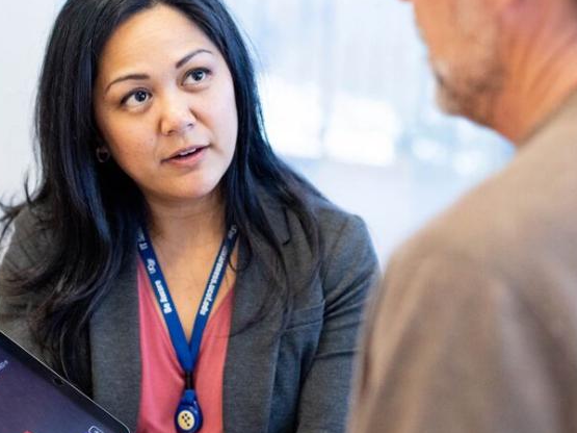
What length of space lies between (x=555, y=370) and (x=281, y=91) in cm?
174

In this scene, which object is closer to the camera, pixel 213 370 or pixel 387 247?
pixel 213 370

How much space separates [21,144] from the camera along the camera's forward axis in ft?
7.91

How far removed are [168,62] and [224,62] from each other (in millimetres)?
93

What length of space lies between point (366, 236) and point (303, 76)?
74 cm

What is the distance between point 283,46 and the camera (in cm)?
239

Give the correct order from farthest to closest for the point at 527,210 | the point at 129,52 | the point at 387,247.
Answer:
the point at 387,247
the point at 129,52
the point at 527,210

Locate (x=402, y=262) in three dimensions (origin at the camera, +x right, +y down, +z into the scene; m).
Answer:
(0.08, 0.03, 0.78)

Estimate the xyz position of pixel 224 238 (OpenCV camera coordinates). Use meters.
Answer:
(-0.09, 0.03, 1.70)

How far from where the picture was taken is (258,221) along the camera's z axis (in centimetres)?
169

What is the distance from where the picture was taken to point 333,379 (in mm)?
1633

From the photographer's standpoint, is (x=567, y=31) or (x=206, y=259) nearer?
(x=567, y=31)

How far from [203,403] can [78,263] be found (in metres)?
0.27

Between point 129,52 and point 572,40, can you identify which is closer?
point 572,40

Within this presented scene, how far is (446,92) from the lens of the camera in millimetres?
928

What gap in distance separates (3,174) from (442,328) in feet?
5.87

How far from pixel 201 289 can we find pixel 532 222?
39.0 inches

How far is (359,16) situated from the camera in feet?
7.65

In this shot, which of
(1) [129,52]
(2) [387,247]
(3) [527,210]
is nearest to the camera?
(3) [527,210]

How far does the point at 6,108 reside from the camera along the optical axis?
2.36 m

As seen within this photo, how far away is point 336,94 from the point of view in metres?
2.38

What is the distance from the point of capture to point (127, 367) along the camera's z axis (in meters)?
1.62

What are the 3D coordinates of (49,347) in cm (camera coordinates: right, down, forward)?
(-34, 19, 165)
